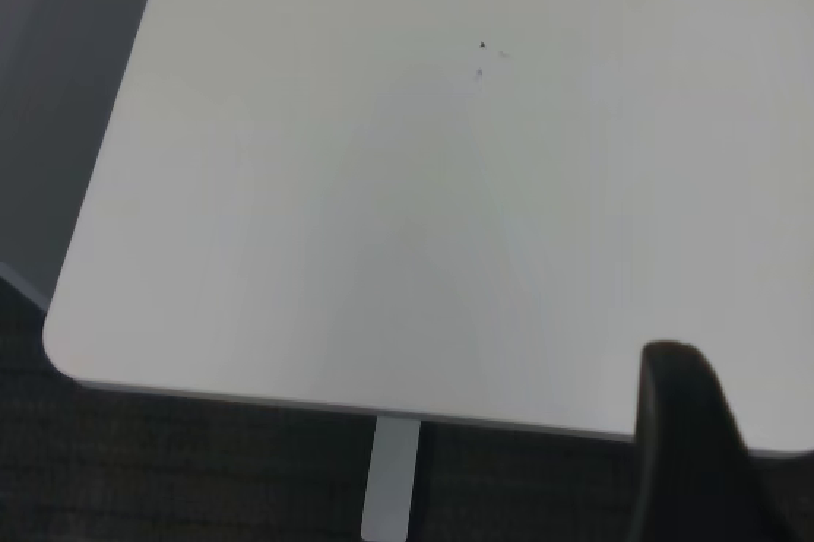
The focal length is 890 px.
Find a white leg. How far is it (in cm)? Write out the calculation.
Position in the image: (388, 498)
Opposite edges: (368, 478), (412, 483)
Size in pixels = √((412 - 368)² + (483 - 478)²) = 44 px
Actual size ≈ 6.0 cm
Distance = focal length × actual size / size in pixels = 890 × 6.0 / 44 = 121.4 cm
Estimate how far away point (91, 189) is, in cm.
52.5
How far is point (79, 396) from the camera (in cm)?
130.6
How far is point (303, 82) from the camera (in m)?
0.556
